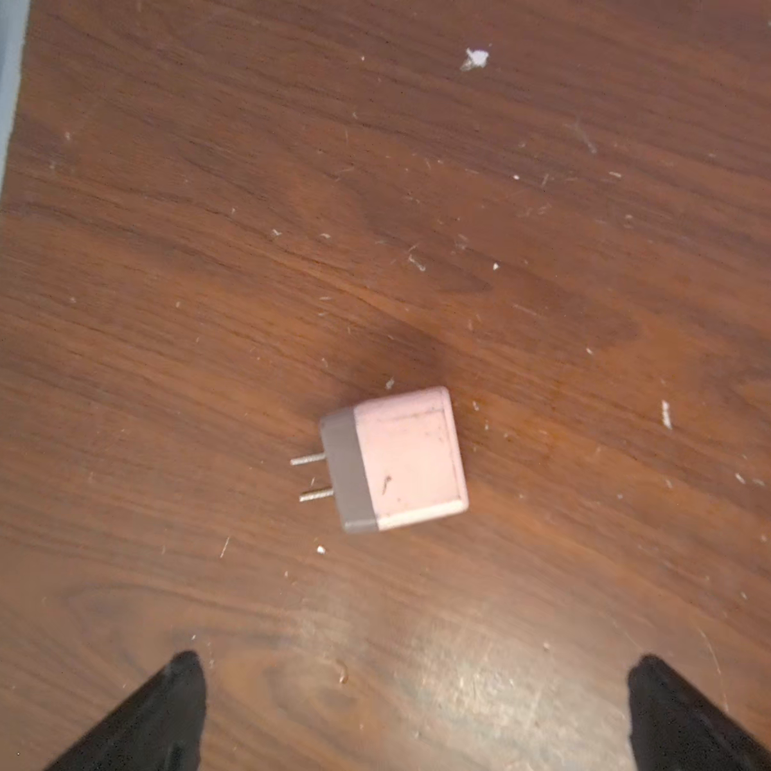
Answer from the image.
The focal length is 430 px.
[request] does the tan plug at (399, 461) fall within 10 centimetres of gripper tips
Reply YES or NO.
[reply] YES
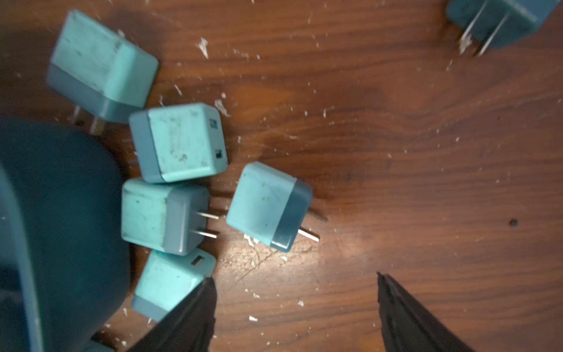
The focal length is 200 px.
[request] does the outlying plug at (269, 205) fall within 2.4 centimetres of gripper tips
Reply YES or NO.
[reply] NO
